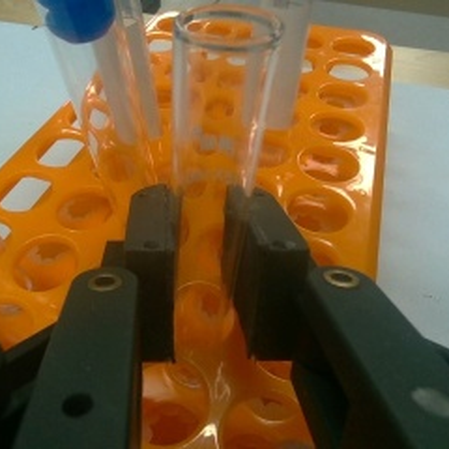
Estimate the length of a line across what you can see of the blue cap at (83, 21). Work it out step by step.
Physical size ~ 1.1 cm
Edges: (45, 21), (111, 21)
Apparent size = 111 - 45 = 66 px
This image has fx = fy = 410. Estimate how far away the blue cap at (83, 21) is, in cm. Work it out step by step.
Depth = focal length * physical size / apparent size = 410 * 1.1 / 66 = 6.8 cm
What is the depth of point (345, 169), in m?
0.136
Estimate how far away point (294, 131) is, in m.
0.148
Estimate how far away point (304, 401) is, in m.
0.072
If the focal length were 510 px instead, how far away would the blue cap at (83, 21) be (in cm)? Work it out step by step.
Depth = focal length * physical size / apparent size = 510 * 1.1 / 66 = 8.5 cm
